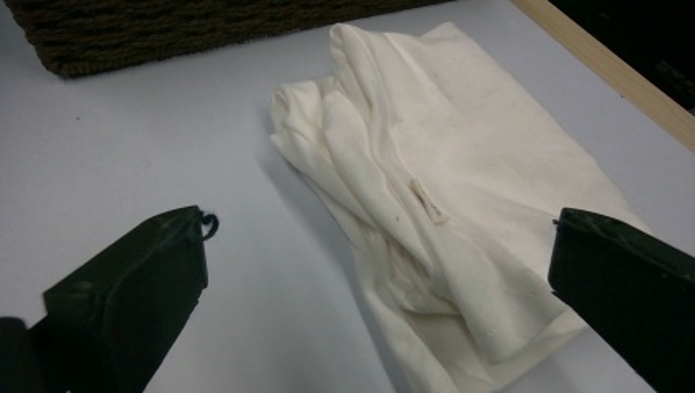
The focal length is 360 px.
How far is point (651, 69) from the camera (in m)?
1.293
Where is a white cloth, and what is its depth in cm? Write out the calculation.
Pixel: (443, 167)
Endpoints: (331, 39), (558, 346)
Apparent size = sqrt((558 - 331)^2 + (346 - 39)^2) = 382 px
Actual size: about 18.9 cm
Distance from the camera = focal length * actual size / apparent size = 360 * 18.9 / 382 = 17.8 cm
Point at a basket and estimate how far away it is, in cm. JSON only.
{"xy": [90, 36], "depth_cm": 19.2}
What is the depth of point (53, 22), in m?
0.178
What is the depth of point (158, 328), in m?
0.064
